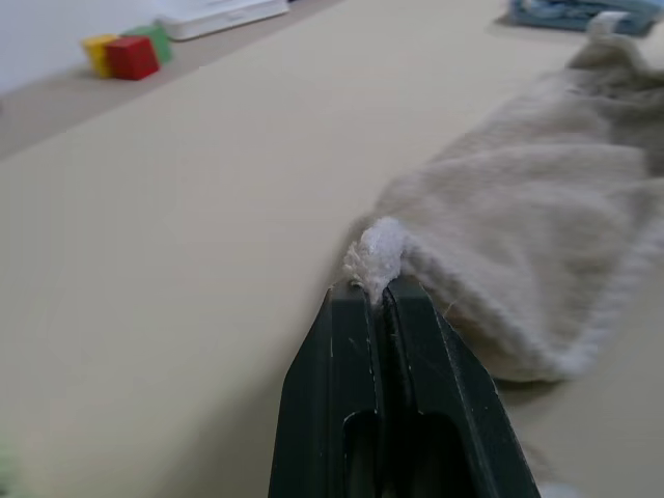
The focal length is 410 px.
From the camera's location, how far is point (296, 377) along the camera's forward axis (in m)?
0.065

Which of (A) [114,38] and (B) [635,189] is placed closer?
(B) [635,189]

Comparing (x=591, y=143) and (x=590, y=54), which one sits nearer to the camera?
(x=591, y=143)

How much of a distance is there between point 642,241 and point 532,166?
2.43 inches

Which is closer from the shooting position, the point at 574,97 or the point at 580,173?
the point at 580,173

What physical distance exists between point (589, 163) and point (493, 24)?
41.2 centimetres

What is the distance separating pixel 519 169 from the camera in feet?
0.663

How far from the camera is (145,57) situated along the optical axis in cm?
49.1

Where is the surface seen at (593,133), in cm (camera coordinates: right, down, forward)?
(15.8, -7.1, 24.5)

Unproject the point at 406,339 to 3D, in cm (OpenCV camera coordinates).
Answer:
(1.2, 1.5, 6.8)

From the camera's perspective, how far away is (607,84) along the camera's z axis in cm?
28.6

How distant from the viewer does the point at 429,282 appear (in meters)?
0.109

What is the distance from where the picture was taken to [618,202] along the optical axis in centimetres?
18.2

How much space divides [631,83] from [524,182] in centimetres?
16.8

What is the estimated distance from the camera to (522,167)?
0.668 feet

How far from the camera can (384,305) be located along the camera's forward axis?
8.0cm

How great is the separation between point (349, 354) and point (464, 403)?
19 millimetres

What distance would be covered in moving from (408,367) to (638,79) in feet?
1.060

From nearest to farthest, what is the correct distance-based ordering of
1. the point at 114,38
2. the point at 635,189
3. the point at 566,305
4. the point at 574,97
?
1. the point at 566,305
2. the point at 635,189
3. the point at 574,97
4. the point at 114,38

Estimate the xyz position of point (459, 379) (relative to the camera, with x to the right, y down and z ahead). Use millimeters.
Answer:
(20, 20, 63)

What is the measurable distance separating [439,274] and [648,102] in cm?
25.4

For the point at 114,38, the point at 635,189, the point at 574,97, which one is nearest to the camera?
the point at 635,189

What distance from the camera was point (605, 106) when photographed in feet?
0.865
